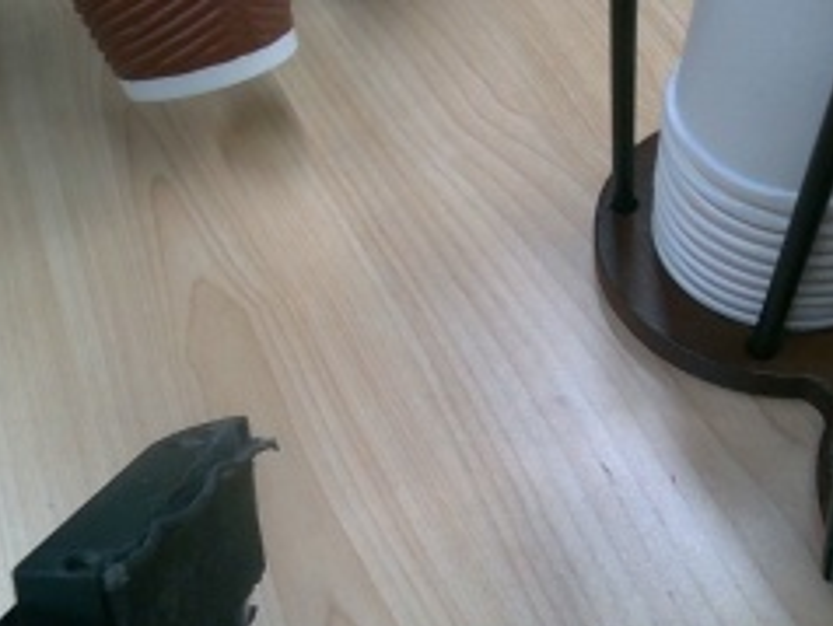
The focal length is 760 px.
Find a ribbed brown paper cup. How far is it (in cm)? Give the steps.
Position in the image: (187, 47)
Endpoints: (103, 50), (292, 50)
Span in the image = 292 − 103 = 189 px
Actual span ≈ 5.9 cm
Depth = focal length × actual span ÷ span in the image = 760 × 5.9 ÷ 189 = 23.7 cm
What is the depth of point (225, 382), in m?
0.23
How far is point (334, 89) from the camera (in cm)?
29.9
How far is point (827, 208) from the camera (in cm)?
16.6
